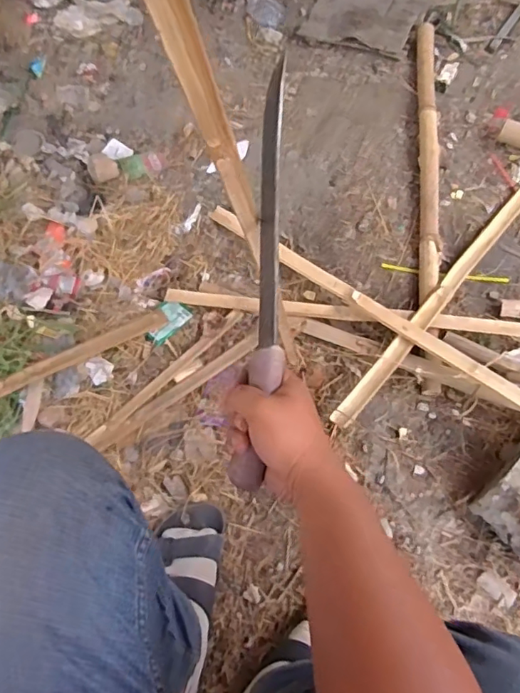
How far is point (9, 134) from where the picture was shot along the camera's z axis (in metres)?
1.125

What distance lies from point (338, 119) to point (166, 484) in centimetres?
85.7

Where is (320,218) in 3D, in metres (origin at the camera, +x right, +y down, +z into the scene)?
(0.123, -0.259, 1.075)

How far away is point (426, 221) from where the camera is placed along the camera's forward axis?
1.024 m

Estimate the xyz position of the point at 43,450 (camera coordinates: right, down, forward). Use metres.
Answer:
(-0.184, 0.088, 0.451)

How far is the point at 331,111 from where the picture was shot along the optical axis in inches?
46.50

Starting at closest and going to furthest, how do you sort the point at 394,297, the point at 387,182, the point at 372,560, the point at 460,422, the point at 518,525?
the point at 372,560 → the point at 518,525 → the point at 460,422 → the point at 394,297 → the point at 387,182

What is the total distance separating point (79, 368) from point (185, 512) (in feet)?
1.035

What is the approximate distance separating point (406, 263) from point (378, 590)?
770mm

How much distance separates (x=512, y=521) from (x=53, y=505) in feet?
2.023

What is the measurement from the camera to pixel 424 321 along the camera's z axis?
0.913 metres

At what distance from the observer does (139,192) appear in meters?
1.073

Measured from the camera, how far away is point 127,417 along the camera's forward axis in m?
0.882

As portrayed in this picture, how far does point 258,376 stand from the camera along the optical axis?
472mm

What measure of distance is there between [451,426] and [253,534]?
0.371 metres

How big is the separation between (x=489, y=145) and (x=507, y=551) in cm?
83.6

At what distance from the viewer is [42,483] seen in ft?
1.410

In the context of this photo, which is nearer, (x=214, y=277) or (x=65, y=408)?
(x=65, y=408)

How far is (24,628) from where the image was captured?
392 mm

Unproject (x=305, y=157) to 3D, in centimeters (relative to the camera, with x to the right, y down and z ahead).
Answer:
(9.8, -40.3, 113.3)

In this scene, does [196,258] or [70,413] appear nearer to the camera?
[70,413]

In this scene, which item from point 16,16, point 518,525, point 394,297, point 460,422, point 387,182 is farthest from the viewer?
point 16,16
